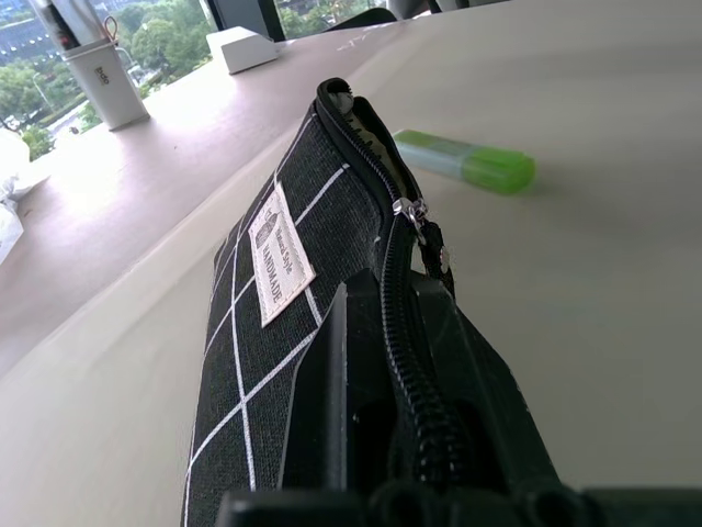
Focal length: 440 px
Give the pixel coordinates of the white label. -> (274, 254)
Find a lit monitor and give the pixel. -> This photo doesn't show any lit monitor.
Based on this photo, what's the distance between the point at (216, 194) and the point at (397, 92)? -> around 19.5 cm
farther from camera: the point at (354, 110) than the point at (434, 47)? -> no
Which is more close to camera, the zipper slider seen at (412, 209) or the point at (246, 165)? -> the zipper slider seen at (412, 209)
